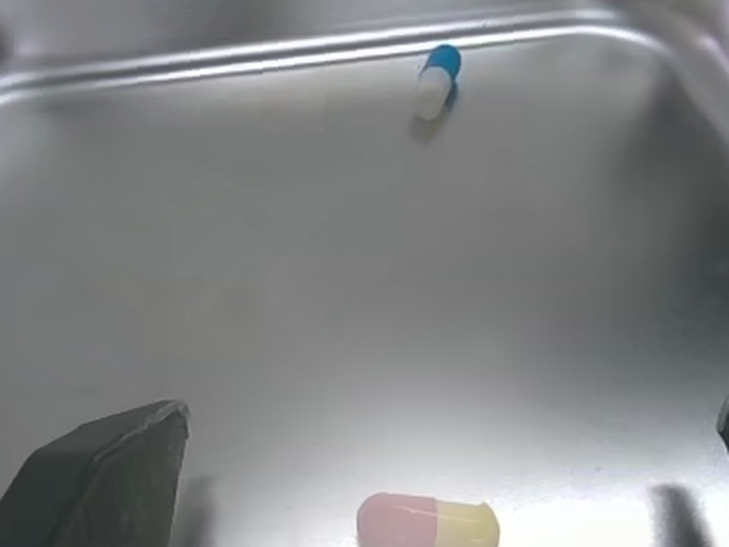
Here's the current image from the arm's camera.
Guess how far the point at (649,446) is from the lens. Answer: roughly 11.4 cm
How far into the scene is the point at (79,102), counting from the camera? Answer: roughly 17.4 cm
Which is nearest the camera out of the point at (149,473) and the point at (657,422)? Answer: the point at (149,473)
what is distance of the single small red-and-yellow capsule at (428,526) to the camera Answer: roughly 10.1 cm
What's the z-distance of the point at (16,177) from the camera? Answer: roughly 16.1 cm
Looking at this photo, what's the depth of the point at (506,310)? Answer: roughly 13.2 cm
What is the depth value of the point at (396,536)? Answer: roughly 10.1 cm
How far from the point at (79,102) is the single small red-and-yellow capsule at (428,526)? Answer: roughly 12.4 cm
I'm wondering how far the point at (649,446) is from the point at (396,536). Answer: roughly 4.2 cm
